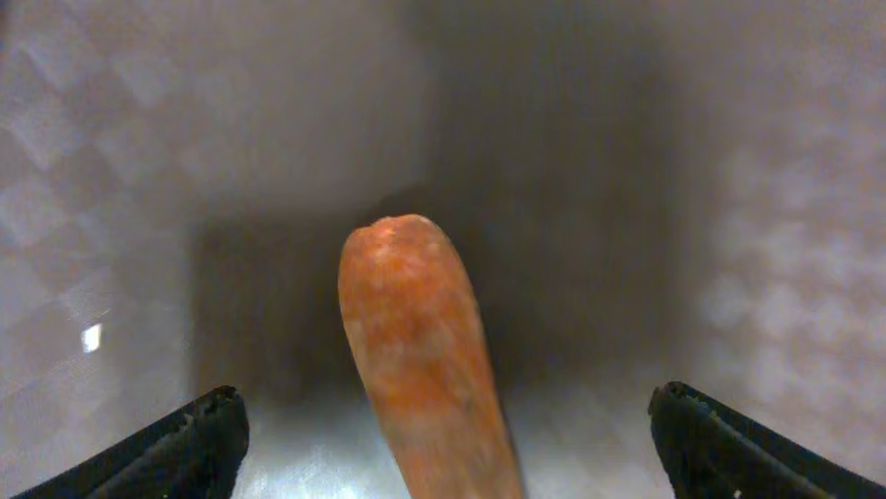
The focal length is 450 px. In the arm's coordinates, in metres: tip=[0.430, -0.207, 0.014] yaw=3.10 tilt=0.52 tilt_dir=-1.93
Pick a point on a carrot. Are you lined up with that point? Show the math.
Carrot: at (414, 345)
Spot straight below the gripper: (442, 409)
Offset right in the picture: about -0.006 m
Offset up in the picture: about 0.014 m
Picture right, in the arm's axes = (cos(yaw), sin(yaw)) = (cos(3.10), sin(3.10)) = (-0.999, 0.042)
Picture up, in the arm's axes = (-sin(yaw), cos(yaw)) = (-0.042, -0.999)
Move = offset right * picture right + offset up * picture up = -0.006 * (-0.999, 0.042) + 0.014 * (-0.042, -0.999) = (0.005, -0.014) m
New position = tip + move = (0.430, -0.207) + (0.005, -0.014) = (0.435, -0.221) m
Distance to move = sqrt(0.005^2 + (-0.014)^2) = 0.015 m
Lined up (within 0.02 m)? 0.015 < 0.02, so yes
